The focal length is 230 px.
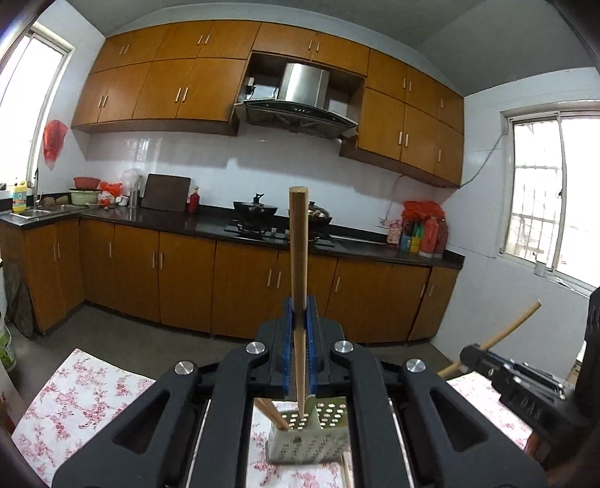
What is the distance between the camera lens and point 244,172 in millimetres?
1808

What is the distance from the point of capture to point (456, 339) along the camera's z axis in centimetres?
152.9

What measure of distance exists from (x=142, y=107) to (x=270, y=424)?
197.6cm

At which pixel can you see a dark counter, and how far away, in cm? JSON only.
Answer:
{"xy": [168, 221], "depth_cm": 139.5}

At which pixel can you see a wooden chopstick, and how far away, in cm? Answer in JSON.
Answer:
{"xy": [298, 255], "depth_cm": 9.2}

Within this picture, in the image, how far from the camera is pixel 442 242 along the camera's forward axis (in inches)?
72.02

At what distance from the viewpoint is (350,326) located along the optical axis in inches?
63.06

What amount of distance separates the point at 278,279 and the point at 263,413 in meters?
1.249

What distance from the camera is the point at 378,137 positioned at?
1546 millimetres

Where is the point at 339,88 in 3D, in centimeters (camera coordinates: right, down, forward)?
(36.2, -138.1, 170.7)

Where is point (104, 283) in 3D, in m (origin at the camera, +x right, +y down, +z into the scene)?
(-1.435, 0.288, 1.236)

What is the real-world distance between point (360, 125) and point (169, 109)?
1.413m

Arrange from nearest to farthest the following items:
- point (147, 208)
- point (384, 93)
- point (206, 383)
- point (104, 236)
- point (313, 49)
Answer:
point (206, 383), point (104, 236), point (313, 49), point (384, 93), point (147, 208)

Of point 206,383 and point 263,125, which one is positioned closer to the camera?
point 206,383

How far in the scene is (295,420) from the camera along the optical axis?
0.940 ft

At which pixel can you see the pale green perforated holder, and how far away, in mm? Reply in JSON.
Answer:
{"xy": [318, 431], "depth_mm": 227}

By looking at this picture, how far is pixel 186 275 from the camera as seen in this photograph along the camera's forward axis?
1332mm

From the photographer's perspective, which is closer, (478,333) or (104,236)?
(104,236)

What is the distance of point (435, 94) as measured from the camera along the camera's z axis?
1.523 metres

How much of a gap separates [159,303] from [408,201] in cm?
229.9
